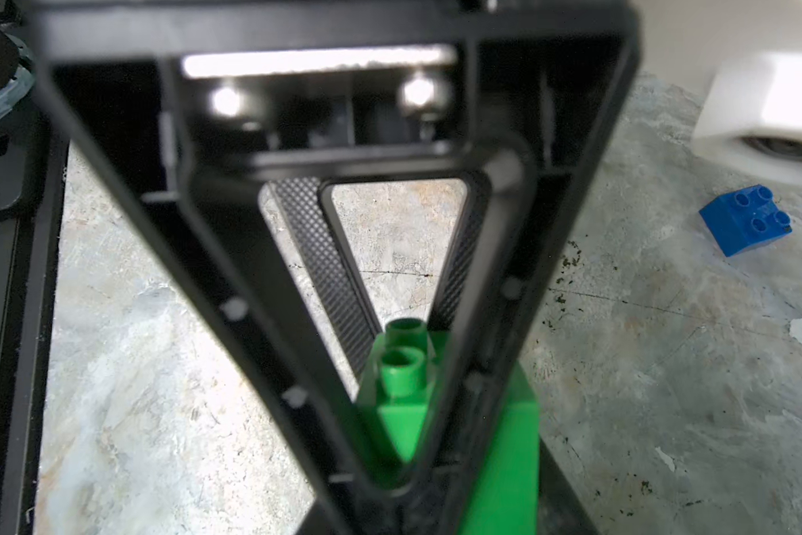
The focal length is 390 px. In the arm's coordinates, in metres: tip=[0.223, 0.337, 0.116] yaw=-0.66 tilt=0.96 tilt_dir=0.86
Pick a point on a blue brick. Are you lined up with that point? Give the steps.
Blue brick: at (746, 222)
Where the gripper would land if lowered vertically: (422, 444)
Gap right in the picture ≈ 0.193 m
Gap up in the picture ≈ 0.114 m
Picture right, in the arm's axes = (cos(yaw), sin(yaw)) = (cos(-0.66), sin(-0.66)) = (0.790, -0.613)
Picture up, in the arm's axes = (-sin(yaw), cos(yaw)) = (0.613, 0.790)
Move = gap right · picture right + gap up · picture up = 0.193 · (0.790, -0.613) + 0.114 · (0.613, 0.790) = (0.222, -0.028) m
New position = tip + move = (0.223, 0.337) + (0.222, -0.028) = (0.445, 0.309) m
Distance to move = √(0.222² + (-0.028)²) = 0.224 m
Lined up (within 0.02 m)? 0.224 ≥ 0.02, so no
